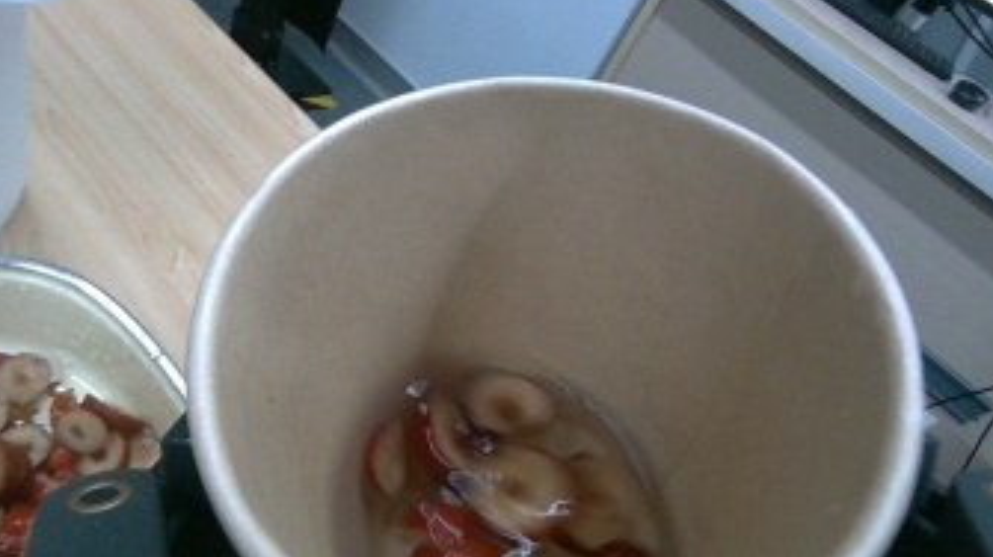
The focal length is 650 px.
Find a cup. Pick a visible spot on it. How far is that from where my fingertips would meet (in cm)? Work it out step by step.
Where the fingertips would meet: at (511, 360), depth ≈ 11.2 cm
Cup: at (535, 226), depth ≈ 12.1 cm
Ahead = object depth - fingertip depth = 12.1 - 11.2 = 0.9 cm
Right of the fingertips ≈ 0.5 cm
Down from the fingertips ≈ -2.4 cm
Straight-line distance = sqrt(ahead^2 + right^2 + down^2) = sqrt(0.9^2 + 0.5^2 + (-2.4)^2) = 2.6 cm
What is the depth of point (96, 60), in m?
0.475
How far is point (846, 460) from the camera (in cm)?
7.2
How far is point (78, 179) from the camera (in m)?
0.394
